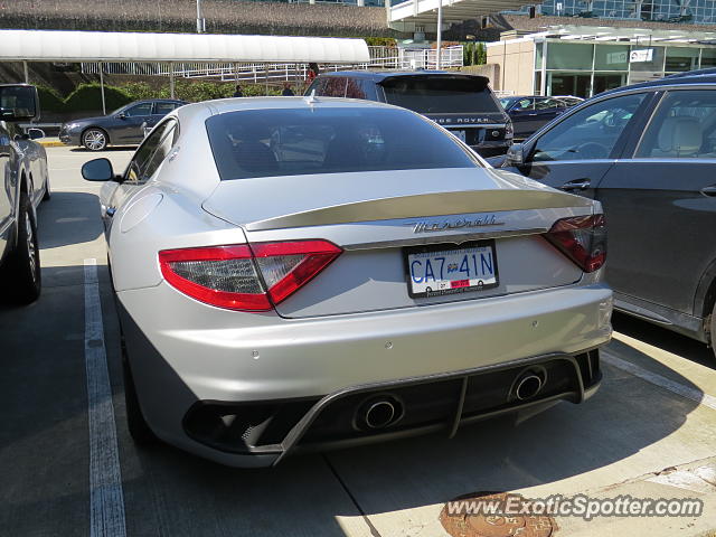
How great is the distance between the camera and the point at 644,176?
168 inches

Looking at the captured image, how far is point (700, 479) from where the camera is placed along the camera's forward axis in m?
2.94

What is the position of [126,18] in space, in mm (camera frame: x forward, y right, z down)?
(37594, -12179, -13181)

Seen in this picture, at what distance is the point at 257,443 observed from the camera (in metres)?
2.52

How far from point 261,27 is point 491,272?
4086 cm

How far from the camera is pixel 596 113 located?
4.94m

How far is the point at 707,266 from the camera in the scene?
3822 millimetres

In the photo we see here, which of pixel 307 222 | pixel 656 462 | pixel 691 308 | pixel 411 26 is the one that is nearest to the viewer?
pixel 307 222

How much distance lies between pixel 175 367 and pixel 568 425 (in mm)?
1924

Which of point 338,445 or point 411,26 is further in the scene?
point 411,26

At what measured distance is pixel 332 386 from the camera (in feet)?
8.02

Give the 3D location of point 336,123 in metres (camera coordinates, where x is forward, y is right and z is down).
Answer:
(3.59, -0.11, -0.73)

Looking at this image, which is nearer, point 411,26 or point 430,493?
point 430,493

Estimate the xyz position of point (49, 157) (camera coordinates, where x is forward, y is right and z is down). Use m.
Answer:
(18.48, -7.99, -2.89)

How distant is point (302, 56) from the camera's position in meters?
32.3

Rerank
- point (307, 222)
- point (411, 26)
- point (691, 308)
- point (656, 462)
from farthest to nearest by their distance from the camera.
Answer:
point (411, 26), point (691, 308), point (656, 462), point (307, 222)

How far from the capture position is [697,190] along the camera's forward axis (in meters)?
3.89

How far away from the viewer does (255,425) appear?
2516 mm

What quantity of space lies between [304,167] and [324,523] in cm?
149

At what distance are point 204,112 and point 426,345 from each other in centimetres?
186

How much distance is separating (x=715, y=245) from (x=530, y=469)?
1680 millimetres

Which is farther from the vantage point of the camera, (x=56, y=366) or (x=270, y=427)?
(x=56, y=366)

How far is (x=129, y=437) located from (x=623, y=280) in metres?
2.99
